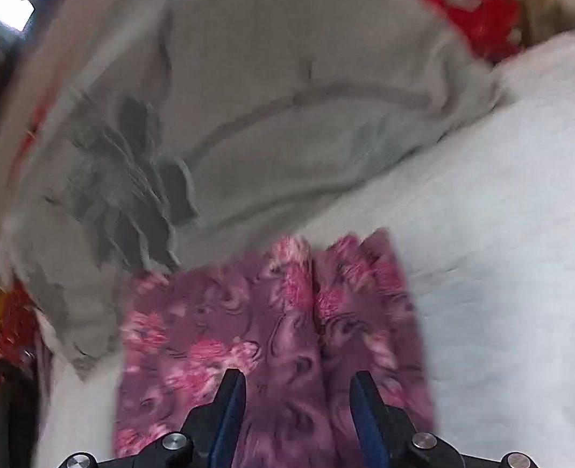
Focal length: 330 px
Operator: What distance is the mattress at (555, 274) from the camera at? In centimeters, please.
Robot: About 11.6 cm.
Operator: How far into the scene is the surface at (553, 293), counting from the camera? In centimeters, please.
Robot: About 11.3 cm.
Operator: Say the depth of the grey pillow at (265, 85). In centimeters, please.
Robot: About 20.1 cm.
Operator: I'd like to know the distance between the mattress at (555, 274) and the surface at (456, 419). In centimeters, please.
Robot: About 8.2 cm.
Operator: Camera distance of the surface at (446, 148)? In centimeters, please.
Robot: About 20.7 cm.
